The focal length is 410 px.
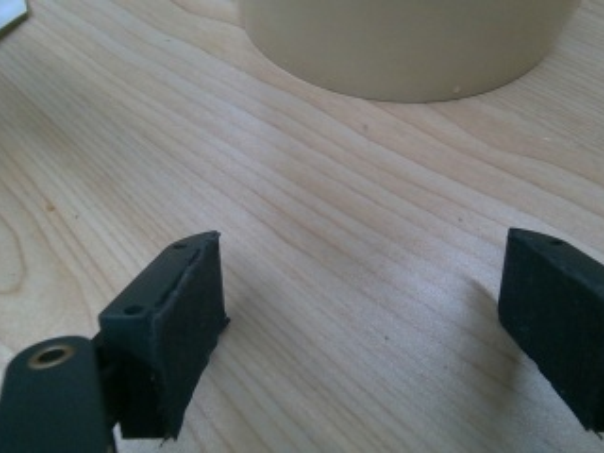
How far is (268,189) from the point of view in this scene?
125 millimetres

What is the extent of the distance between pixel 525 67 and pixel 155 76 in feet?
0.44

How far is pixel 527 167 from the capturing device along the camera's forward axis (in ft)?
0.41

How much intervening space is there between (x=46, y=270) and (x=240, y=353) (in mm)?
60

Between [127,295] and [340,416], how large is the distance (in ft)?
0.18

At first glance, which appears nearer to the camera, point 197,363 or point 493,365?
point 197,363

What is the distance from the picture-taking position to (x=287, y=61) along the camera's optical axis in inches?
5.79

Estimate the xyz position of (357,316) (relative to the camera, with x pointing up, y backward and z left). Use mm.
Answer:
(-23, -104, -14)

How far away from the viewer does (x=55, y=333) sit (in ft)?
0.35

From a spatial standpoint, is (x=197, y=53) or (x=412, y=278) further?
(x=197, y=53)

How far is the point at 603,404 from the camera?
5.8 centimetres

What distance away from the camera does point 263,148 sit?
0.13 metres

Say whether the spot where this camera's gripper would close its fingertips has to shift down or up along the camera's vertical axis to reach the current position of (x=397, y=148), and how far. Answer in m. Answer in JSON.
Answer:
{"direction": "up", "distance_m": 0.032}

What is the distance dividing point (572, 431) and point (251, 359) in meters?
0.07

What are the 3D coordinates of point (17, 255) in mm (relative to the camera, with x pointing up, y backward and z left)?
(-8, -118, 79)

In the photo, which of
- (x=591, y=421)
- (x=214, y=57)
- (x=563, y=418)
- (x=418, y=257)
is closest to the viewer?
(x=591, y=421)

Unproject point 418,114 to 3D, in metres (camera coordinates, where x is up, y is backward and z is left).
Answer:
(0.038, -0.137, -0.040)

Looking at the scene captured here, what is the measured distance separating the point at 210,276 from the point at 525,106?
0.397 feet

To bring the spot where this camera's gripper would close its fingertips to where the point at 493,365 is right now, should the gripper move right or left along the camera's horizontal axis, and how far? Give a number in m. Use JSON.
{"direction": "right", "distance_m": 0.030}

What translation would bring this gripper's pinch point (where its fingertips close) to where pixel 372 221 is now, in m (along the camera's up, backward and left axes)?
(0.008, -0.006, -0.005)

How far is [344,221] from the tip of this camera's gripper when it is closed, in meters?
0.01

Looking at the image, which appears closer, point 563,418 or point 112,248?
point 563,418

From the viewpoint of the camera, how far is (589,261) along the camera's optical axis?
0.07 metres

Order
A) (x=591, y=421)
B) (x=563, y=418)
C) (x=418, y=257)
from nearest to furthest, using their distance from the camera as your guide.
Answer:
(x=591, y=421) < (x=563, y=418) < (x=418, y=257)

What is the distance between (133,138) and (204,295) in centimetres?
8.1

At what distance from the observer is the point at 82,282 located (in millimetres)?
113

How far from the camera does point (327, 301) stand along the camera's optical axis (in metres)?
0.11
